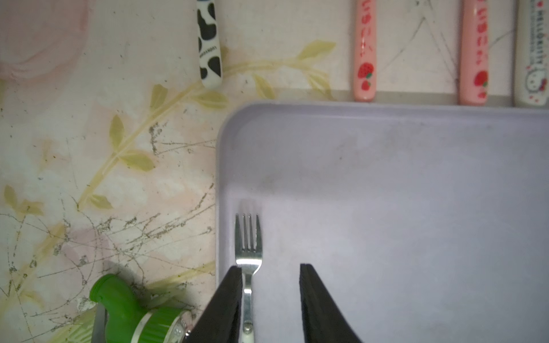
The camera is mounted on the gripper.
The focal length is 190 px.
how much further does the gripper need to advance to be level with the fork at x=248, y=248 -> About 0.055 metres.
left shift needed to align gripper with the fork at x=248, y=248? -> Yes.
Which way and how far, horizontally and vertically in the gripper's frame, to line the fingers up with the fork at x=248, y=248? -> 0.020 metres to the left, then 0.043 metres down.
